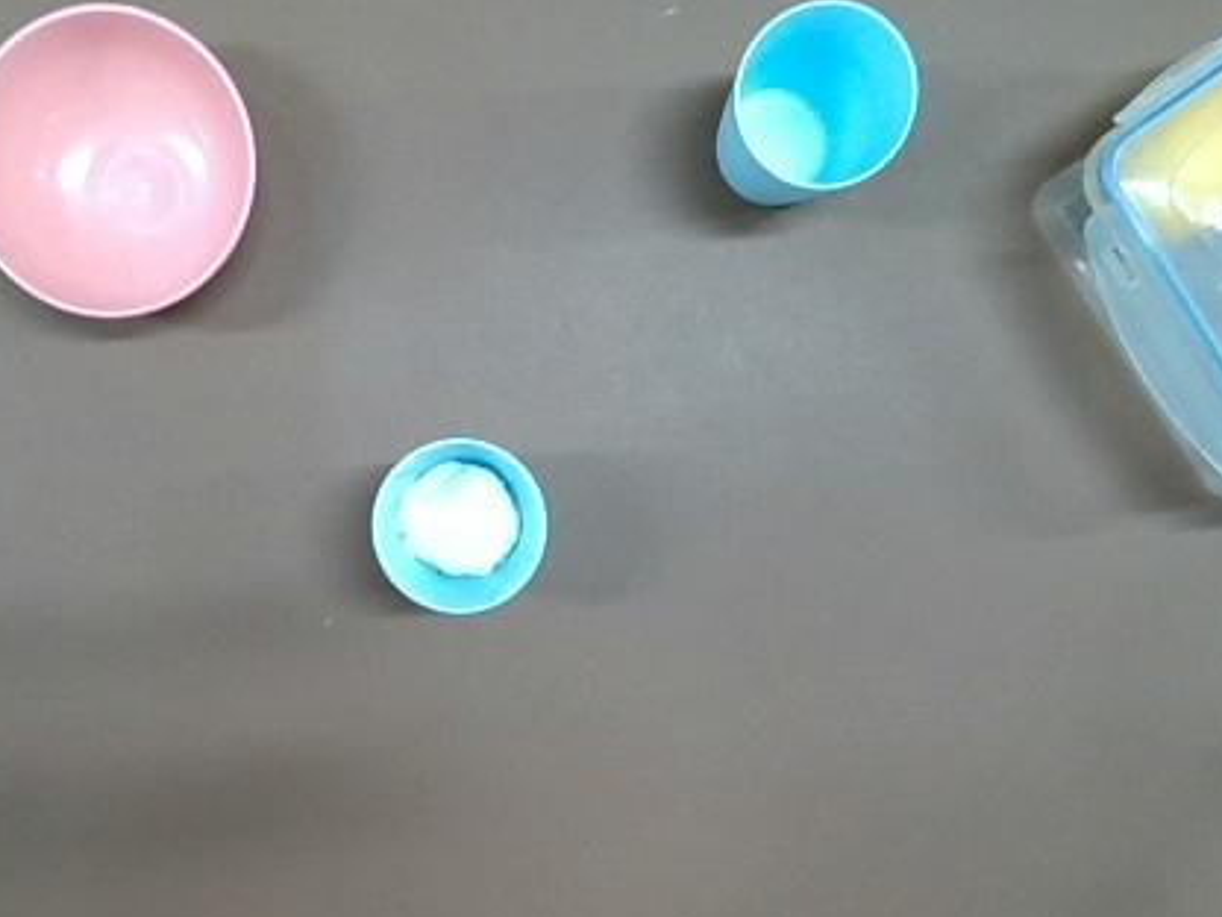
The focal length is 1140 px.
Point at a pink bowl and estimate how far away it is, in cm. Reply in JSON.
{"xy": [107, 136], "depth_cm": 54.5}
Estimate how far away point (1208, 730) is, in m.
0.588
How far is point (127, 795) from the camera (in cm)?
60.2
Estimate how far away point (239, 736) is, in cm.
59.7
